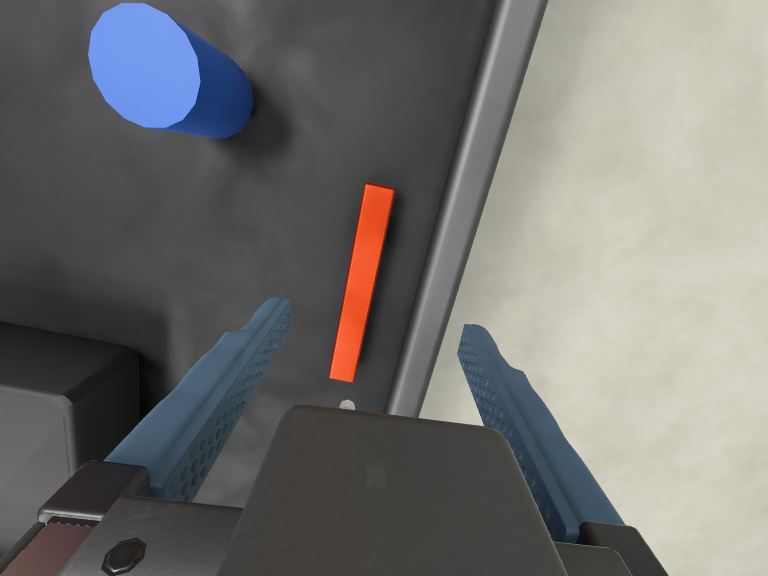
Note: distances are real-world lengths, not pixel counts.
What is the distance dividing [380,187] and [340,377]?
0.126m

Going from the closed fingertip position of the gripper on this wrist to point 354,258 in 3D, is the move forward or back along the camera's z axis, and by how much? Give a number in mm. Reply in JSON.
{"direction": "forward", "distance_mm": 42}

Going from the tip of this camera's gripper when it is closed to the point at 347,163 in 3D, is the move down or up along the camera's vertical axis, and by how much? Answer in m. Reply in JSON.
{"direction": "up", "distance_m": 0.092}

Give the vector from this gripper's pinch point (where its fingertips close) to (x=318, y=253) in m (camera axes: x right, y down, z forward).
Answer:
(-0.039, -0.041, 0.060)

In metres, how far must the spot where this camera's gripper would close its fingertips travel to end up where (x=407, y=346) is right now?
0.076

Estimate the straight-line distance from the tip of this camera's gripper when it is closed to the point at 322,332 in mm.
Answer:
89

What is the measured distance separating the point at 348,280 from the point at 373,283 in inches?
0.60

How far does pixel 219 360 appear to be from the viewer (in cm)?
10.8

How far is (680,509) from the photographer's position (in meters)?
1.440

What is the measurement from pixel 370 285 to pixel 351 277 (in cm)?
1.2

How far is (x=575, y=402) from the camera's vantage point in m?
1.273

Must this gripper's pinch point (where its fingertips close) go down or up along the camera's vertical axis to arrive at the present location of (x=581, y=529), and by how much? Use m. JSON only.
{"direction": "down", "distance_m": 0.031}

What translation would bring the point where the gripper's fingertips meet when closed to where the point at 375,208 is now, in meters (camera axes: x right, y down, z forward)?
(-0.001, -0.064, 0.033)

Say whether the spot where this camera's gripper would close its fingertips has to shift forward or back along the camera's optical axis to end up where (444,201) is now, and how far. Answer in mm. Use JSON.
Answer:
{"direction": "forward", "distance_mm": 40}

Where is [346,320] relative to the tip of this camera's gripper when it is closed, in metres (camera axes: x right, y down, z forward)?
(-0.020, 0.002, 0.056)

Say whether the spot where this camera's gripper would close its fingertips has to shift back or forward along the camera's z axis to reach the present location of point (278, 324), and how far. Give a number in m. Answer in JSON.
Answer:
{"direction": "back", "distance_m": 0.025}

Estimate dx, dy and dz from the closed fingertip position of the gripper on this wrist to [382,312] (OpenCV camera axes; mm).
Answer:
(3, -2, 73)

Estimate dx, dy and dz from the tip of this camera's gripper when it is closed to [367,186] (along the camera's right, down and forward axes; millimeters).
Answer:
(-6, -75, 29)

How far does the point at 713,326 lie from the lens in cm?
117.1

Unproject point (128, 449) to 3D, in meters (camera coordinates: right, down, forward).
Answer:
(-0.054, 0.034, 0.074)
